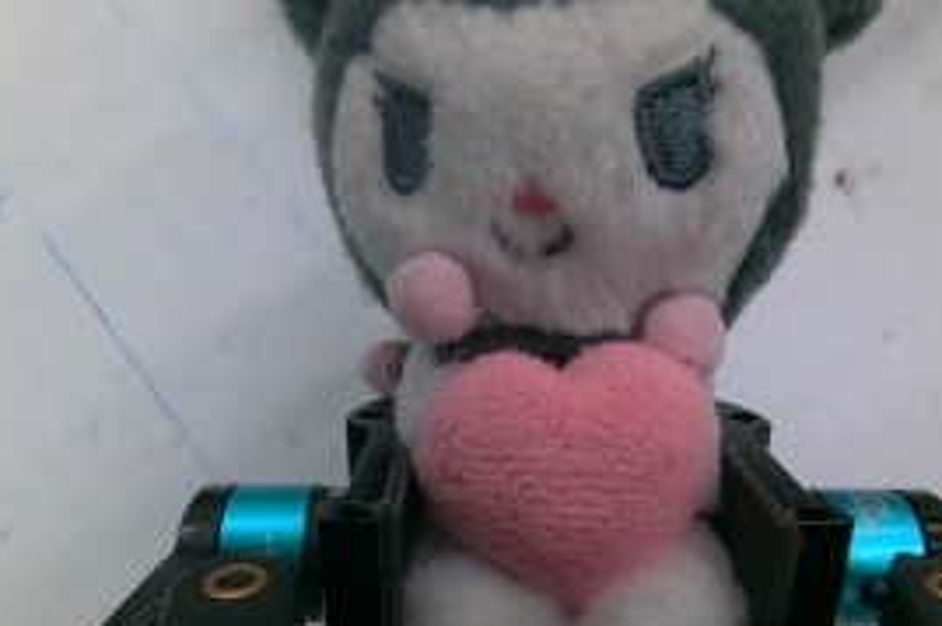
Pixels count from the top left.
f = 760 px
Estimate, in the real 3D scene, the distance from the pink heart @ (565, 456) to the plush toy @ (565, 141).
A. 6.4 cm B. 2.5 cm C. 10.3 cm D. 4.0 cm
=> B
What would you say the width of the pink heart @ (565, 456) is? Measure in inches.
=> 0.9 in
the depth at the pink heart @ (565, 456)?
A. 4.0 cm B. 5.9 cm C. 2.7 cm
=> B
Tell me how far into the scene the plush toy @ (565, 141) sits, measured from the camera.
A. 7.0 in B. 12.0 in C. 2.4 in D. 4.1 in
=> C
